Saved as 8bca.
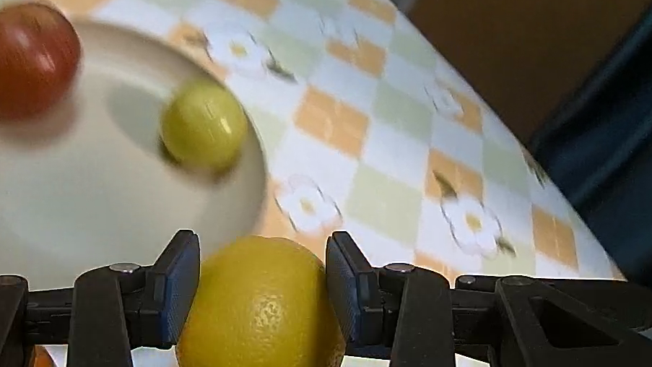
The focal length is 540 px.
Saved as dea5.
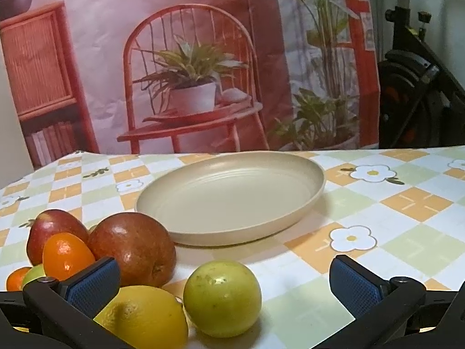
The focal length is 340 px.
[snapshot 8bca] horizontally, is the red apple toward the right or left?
left
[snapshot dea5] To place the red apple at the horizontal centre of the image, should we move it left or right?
right
